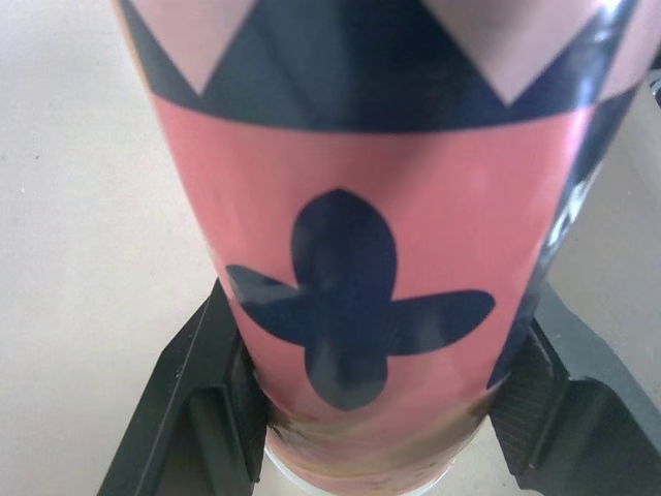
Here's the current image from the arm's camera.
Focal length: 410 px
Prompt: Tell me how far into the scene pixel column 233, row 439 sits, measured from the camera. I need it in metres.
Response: Maybe 0.062 m.

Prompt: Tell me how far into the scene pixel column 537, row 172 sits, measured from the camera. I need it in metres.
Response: Maybe 0.049 m.

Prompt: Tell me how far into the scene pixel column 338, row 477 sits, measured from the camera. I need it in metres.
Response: Maybe 0.074 m.

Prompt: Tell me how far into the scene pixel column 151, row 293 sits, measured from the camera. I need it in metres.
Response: Maybe 0.134 m.

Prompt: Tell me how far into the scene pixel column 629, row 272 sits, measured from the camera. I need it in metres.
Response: Maybe 0.155 m.

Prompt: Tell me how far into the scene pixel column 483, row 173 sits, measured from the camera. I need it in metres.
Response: Maybe 0.047 m.

